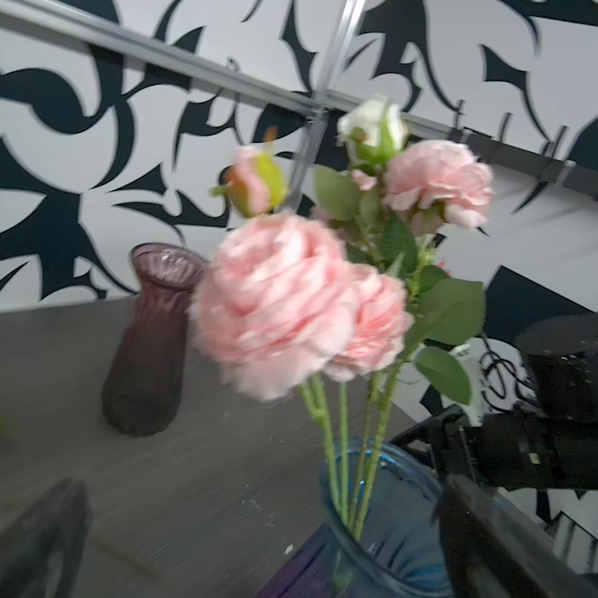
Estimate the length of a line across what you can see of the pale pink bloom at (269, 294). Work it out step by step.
Actual size ~ 5.9 cm
Edges: (224, 242), (328, 360)
Size in the image = sqrt((328 - 224)**2 + (360 - 242)**2) = 157 px
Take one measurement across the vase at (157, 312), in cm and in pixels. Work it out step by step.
Actual size ~ 22.8 cm
Edges: (132, 434), (172, 246)
Size in the image = sqrt((172 - 132)**2 + (434 - 246)**2) = 192 px
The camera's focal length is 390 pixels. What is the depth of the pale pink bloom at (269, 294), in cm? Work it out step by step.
Depth = focal length * actual size / size in the image = 390 * 5.9 / 157 = 14.7 cm
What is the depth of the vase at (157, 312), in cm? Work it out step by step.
Depth = focal length * actual size / size in the image = 390 * 22.8 / 192 = 46.3 cm
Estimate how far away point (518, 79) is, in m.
0.622
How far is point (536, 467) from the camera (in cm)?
30.4
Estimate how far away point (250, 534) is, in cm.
43.5
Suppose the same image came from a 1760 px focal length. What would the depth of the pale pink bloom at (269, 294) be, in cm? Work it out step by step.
Depth = focal length * actual size / size in the image = 1760 * 5.9 / 157 = 66.1 cm
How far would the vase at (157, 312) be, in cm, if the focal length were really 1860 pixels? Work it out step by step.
Depth = focal length * actual size / size in the image = 1860 * 22.8 / 192 = 220.9 cm
